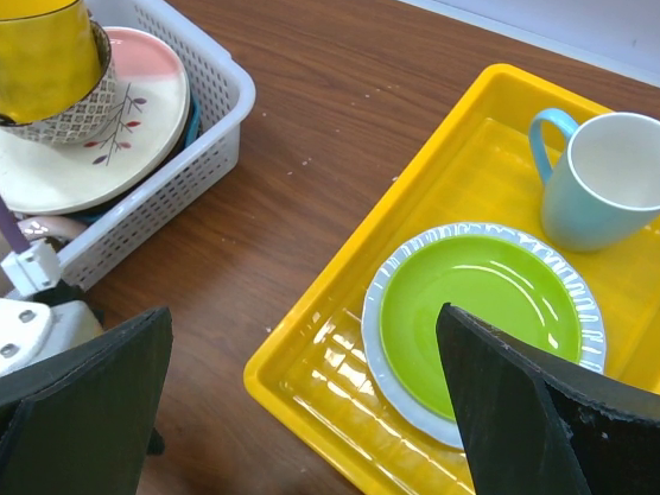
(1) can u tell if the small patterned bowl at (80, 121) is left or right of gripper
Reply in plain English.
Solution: Measured against the claw, the small patterned bowl at (80, 121) lies left.
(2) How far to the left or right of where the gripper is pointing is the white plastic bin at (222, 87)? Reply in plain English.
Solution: The sideways correction needed to align the end effector with the white plastic bin at (222, 87) is 3.1 inches to the left.
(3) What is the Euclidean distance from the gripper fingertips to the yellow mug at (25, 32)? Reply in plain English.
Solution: The straight-line distance between the gripper tips and the yellow mug at (25, 32) is 11.5 inches.
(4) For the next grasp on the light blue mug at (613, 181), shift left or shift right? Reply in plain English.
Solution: With respect to the fingers, the light blue mug at (613, 181) is located on the right.
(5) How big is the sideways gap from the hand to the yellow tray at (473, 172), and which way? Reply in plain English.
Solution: To be in line with the yellow tray at (473, 172), the fingertips should slide 6.4 inches to the right.
